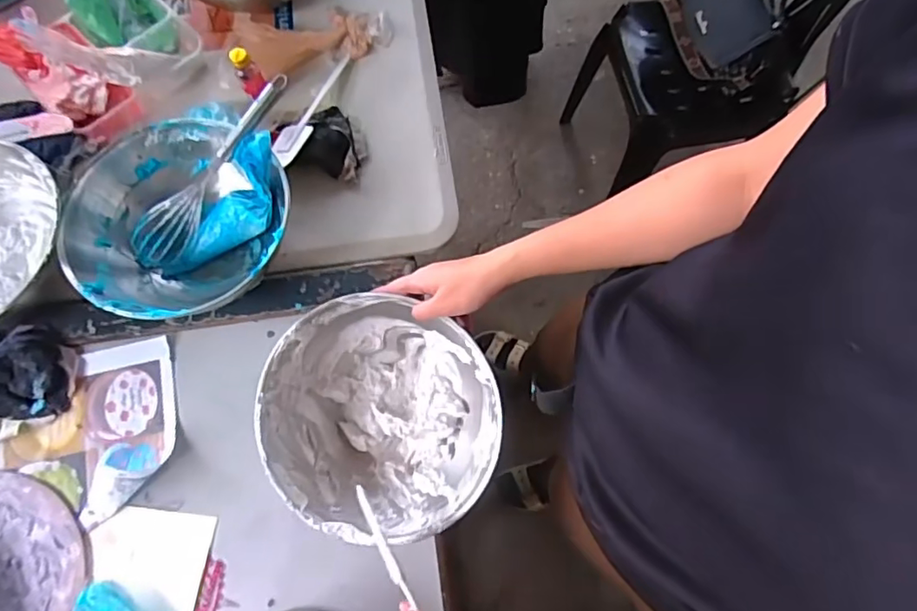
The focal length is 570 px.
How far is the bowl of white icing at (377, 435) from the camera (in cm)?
58.2
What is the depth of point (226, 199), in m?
0.643
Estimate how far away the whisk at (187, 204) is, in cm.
65.5
